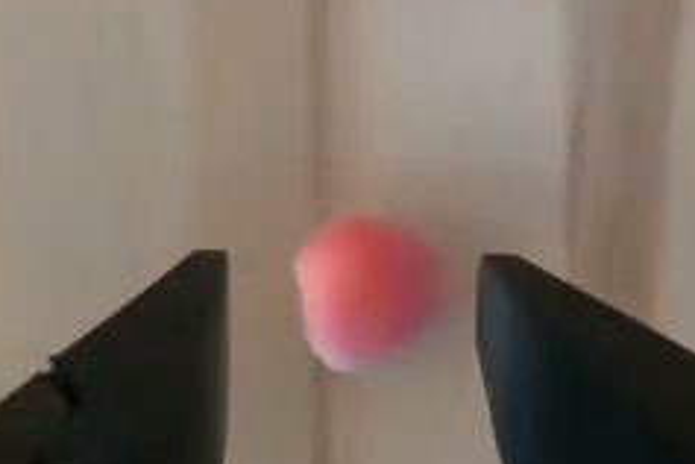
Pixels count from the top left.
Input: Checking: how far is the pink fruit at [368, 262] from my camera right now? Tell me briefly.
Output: 0.191 metres from the camera.
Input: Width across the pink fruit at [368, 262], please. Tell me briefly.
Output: Around 0.029 metres across.
